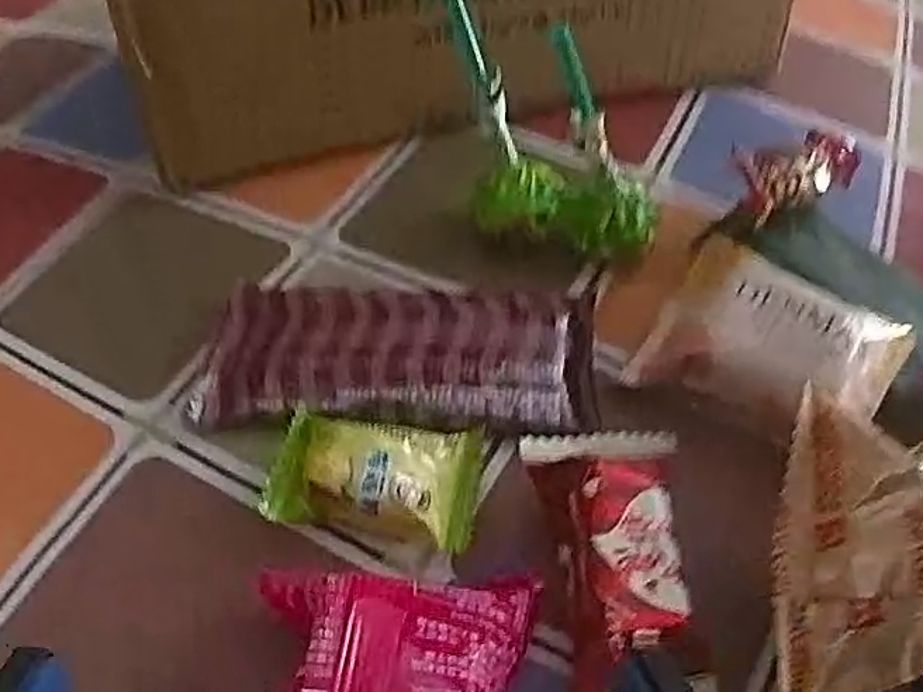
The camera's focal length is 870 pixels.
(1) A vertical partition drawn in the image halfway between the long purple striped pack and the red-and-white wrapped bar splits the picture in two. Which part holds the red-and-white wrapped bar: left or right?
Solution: Right.
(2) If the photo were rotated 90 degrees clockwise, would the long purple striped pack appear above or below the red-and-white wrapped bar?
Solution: Above.
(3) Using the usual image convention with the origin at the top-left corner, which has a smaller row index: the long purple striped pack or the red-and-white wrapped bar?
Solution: The long purple striped pack.
